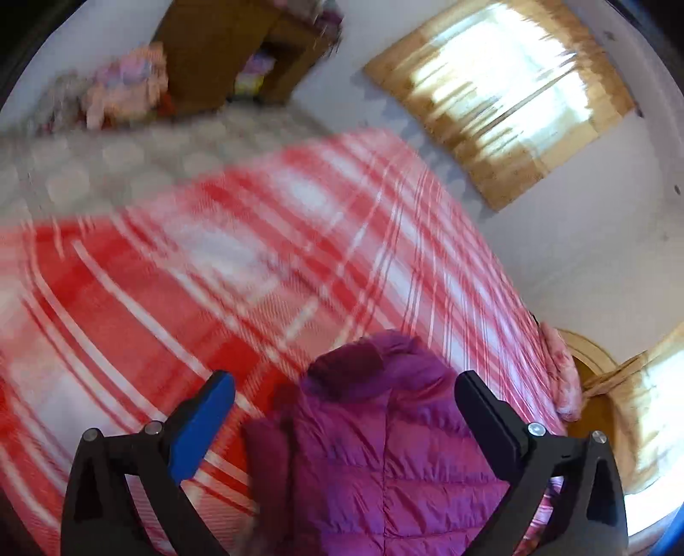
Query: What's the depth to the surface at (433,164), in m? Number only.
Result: 1.746
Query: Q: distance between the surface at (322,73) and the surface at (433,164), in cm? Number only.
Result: 113.7
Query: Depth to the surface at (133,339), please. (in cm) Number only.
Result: 10.7
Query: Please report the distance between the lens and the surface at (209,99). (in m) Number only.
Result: 0.967
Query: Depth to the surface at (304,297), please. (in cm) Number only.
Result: 20.8
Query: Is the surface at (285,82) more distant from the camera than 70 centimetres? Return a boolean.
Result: True
